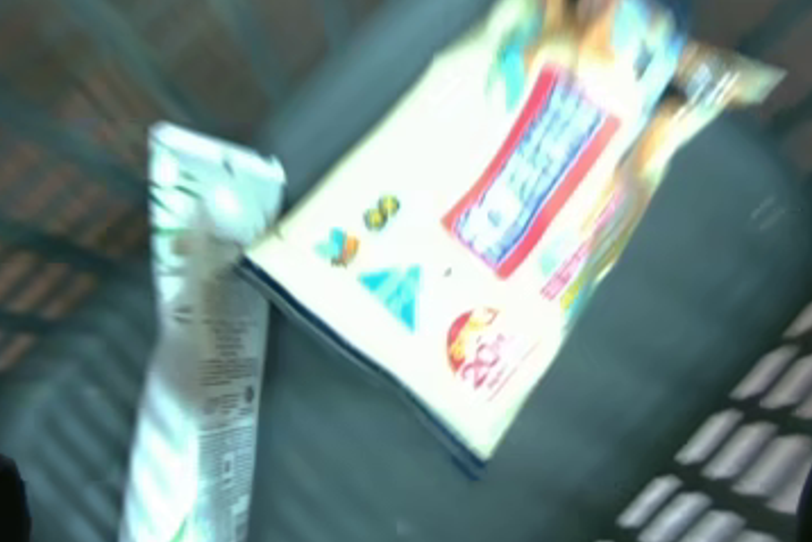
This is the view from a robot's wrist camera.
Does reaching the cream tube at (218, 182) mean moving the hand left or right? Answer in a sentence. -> For alignment with the cream tube, the direction of travel is left.
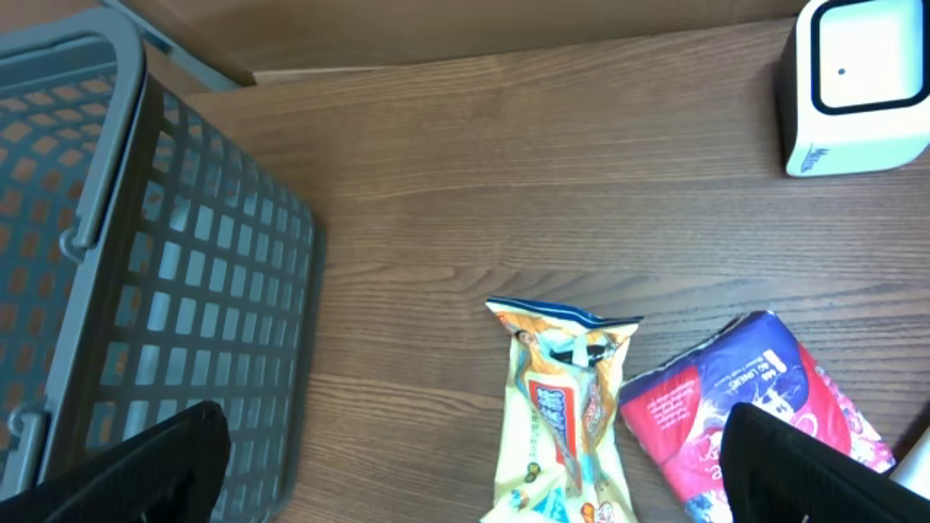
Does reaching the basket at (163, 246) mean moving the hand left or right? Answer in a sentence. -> For alignment with the basket, the direction of travel is left.
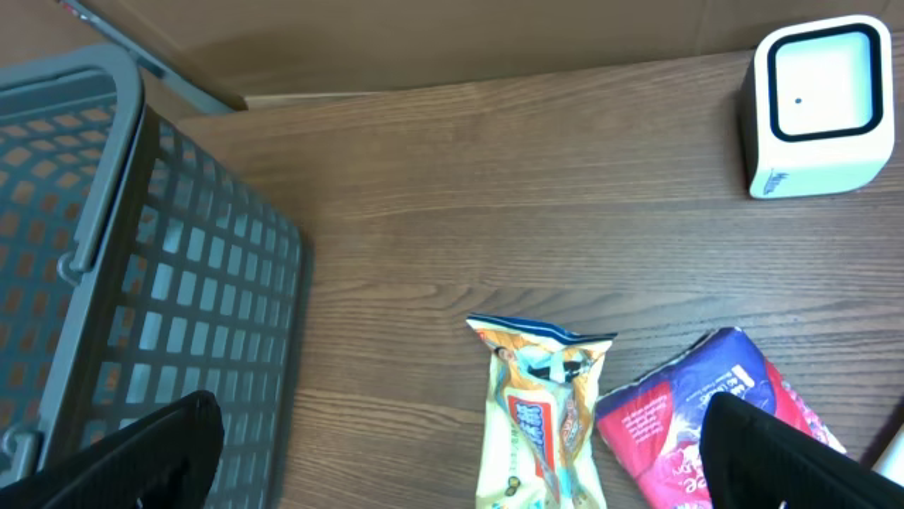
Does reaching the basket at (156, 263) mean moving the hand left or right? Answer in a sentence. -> For alignment with the basket, the direction of travel is left.
